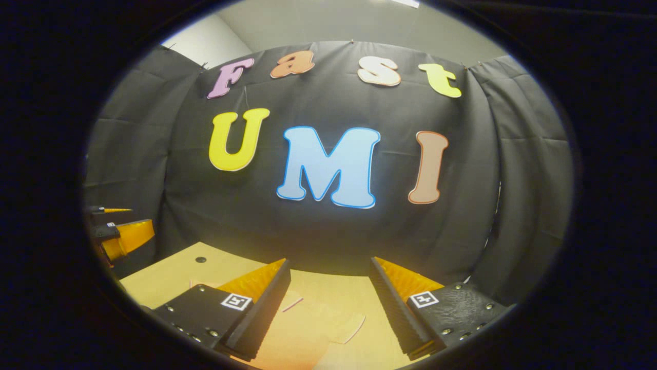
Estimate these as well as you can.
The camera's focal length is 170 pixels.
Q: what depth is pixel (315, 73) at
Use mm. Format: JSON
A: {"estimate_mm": 574}
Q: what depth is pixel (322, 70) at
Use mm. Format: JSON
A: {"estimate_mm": 568}
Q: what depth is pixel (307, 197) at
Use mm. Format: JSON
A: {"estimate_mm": 572}
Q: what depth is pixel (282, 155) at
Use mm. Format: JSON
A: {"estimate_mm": 582}
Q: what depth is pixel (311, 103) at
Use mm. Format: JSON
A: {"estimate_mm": 576}
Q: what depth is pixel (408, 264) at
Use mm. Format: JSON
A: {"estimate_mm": 574}
